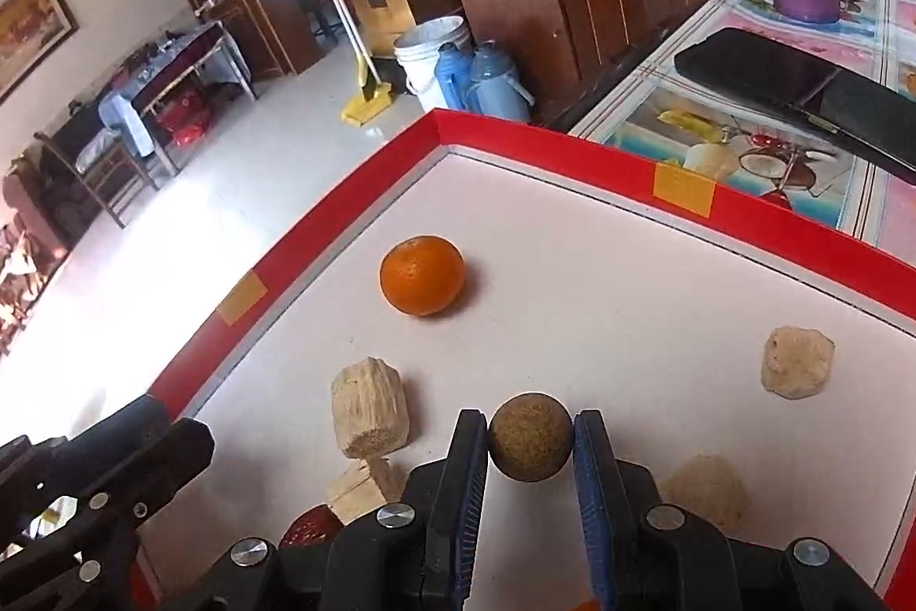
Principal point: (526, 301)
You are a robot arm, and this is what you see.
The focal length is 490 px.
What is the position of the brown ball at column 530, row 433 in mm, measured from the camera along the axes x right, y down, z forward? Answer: (1, 32, 114)
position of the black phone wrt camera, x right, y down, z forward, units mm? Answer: (140, -133, 238)
